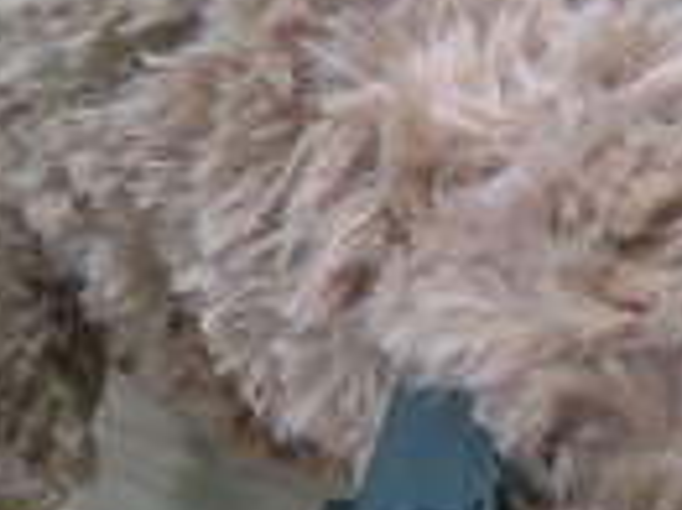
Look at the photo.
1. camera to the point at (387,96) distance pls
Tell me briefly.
0.110m or so.
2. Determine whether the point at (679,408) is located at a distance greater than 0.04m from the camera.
Yep.
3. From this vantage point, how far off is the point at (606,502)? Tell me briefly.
About 0.078m from the camera.
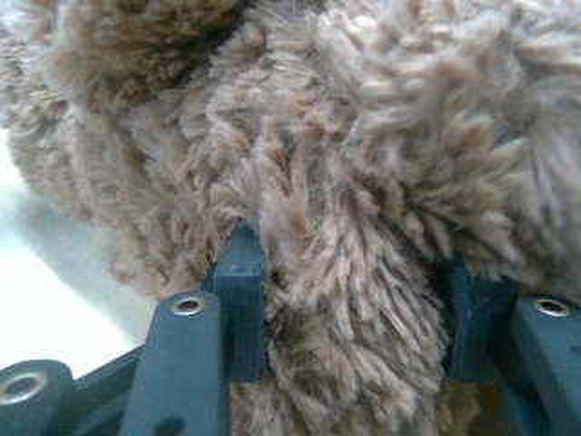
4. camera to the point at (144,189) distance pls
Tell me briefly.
0.108m or so.
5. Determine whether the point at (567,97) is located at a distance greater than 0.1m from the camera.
Nope.
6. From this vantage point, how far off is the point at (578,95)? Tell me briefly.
About 0.060m from the camera.
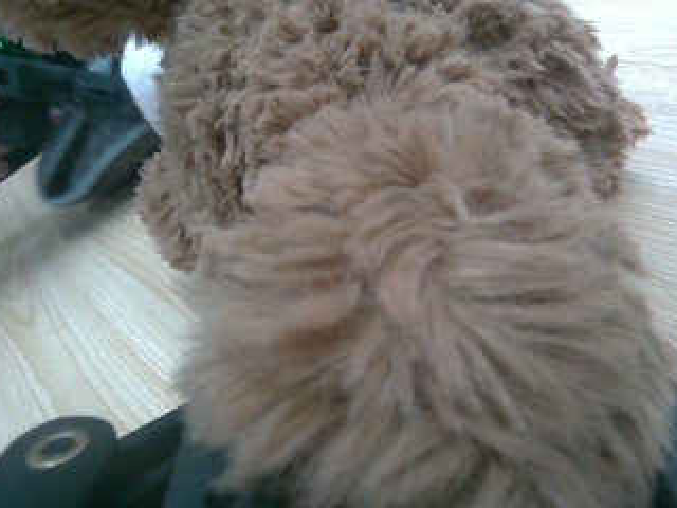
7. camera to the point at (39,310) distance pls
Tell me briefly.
0.289m or so.
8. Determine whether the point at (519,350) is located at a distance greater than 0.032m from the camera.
Yep.
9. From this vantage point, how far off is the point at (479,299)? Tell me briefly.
About 0.060m from the camera.
